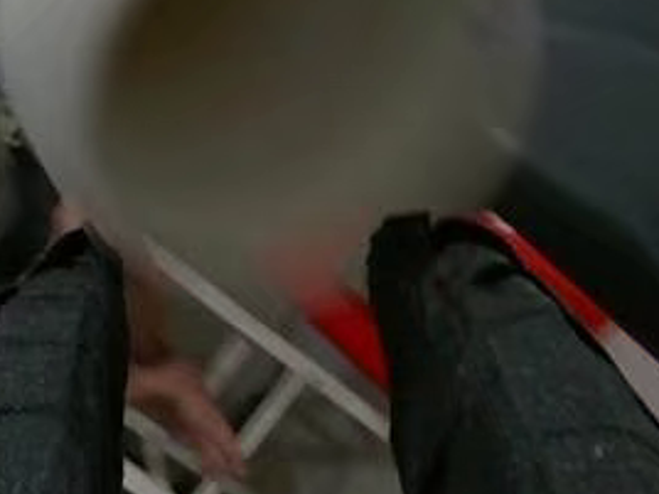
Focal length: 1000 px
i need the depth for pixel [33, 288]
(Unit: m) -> 0.080 m
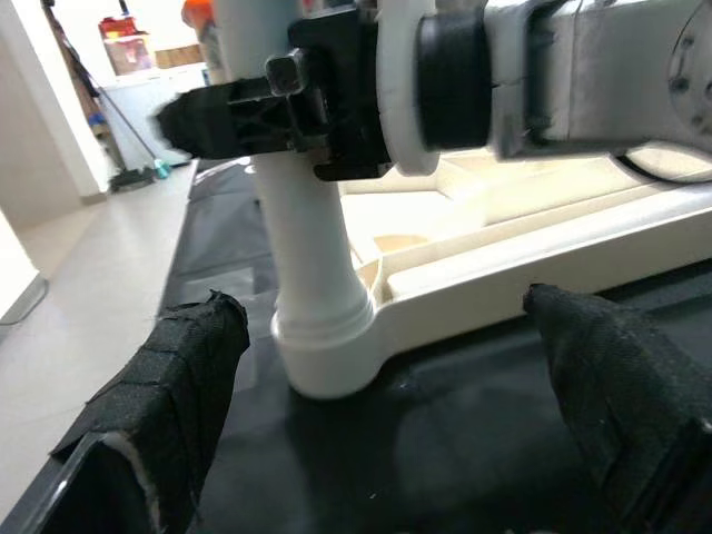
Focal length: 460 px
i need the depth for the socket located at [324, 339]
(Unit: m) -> 0.212 m
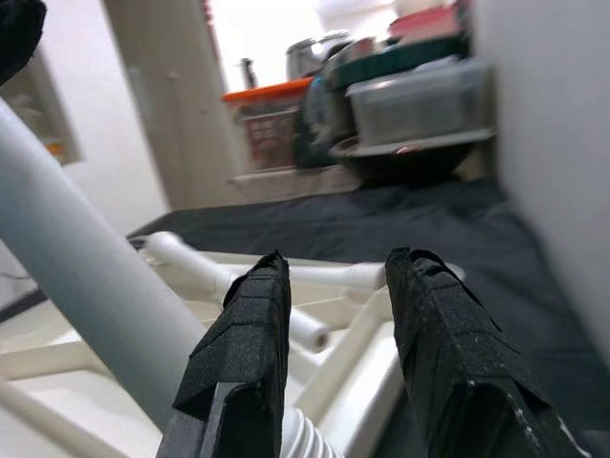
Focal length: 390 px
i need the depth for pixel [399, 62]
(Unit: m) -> 0.904 m
